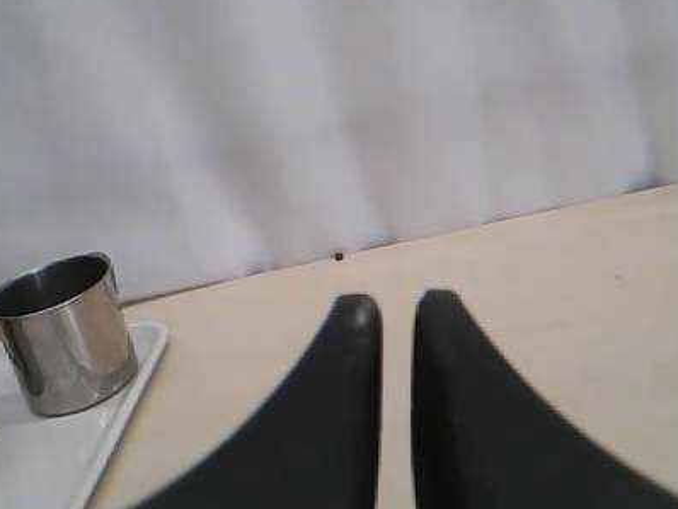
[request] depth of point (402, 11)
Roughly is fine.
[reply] about 66 centimetres
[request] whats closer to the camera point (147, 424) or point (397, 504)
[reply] point (397, 504)
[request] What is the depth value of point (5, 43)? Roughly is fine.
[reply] about 64 centimetres
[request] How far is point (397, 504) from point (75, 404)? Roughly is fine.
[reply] about 26 centimetres
